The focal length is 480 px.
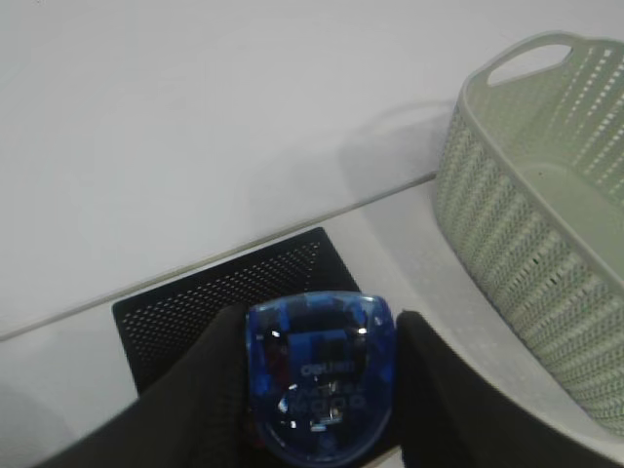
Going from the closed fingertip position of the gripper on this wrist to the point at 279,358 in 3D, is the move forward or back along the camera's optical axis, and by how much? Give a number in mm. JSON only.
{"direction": "back", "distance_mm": 19}

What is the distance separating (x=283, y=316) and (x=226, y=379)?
1.9 centimetres

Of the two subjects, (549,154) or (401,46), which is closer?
(549,154)

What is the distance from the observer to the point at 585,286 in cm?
20.1

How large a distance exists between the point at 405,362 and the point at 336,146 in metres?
0.252

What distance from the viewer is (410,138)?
35.4cm

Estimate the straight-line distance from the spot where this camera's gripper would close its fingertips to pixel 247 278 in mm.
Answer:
50

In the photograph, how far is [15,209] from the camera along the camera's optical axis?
0.280 m

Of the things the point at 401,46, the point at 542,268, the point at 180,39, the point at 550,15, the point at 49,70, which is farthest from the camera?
the point at 550,15

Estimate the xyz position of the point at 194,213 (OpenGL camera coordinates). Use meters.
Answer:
(-0.072, 0.003, -0.293)

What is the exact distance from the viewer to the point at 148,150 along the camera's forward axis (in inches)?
12.49

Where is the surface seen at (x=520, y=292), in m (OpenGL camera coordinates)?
(0.104, -0.037, -0.242)

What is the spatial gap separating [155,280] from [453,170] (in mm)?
174

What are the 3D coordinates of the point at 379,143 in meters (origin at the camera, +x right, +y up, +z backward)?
(0.049, 0.054, -0.348)

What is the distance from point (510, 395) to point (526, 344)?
31 mm

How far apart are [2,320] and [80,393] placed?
2.28 inches

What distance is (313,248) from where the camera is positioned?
169 mm

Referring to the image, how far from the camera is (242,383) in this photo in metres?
0.101

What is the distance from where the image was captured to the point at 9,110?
322 millimetres

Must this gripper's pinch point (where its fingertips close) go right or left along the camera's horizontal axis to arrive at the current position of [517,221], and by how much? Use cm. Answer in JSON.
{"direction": "right", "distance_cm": 9.3}

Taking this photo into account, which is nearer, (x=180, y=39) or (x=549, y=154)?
(x=549, y=154)

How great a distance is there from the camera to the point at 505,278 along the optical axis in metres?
0.249

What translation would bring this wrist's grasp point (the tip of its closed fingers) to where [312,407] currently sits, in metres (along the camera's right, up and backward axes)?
(-0.002, -0.008, 0.018)

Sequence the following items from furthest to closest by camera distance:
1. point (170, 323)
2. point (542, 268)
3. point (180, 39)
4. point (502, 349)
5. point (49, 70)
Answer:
point (180, 39), point (49, 70), point (502, 349), point (542, 268), point (170, 323)

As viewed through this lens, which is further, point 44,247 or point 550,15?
point 550,15

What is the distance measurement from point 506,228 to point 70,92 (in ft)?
0.982

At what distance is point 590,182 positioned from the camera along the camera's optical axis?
343 mm
